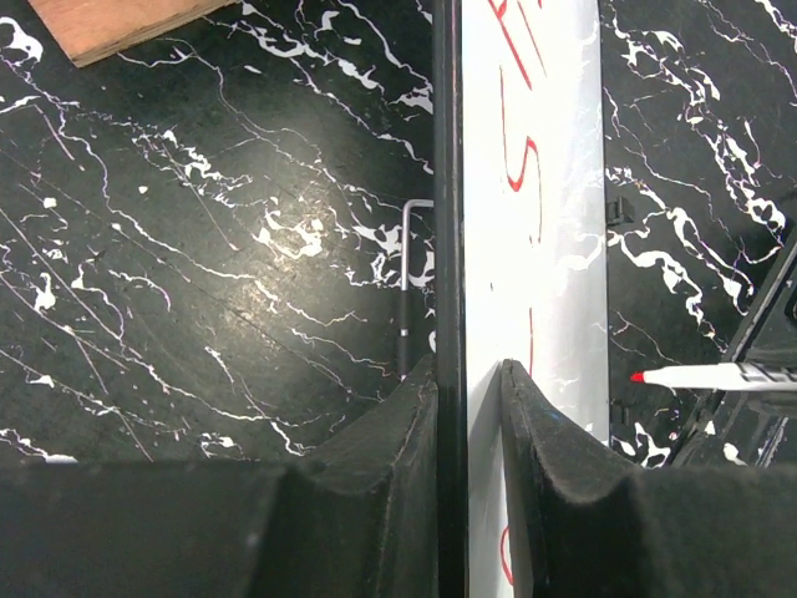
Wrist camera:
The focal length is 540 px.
Prompt: To reach the board seen at x=95, y=28, which way would the marker seen at x=725, y=376 need to slide across the image, right or left?
Response: Left

Prompt: Using the marker seen at x=725, y=376 as the baseline, is the board seen at x=95, y=28 closer to the camera or farther from it?
Response: Farther

Prompt: To get the board seen at x=95, y=28 to the marker seen at x=725, y=376, which way does it have to go in the frame: down or up?
Response: Down

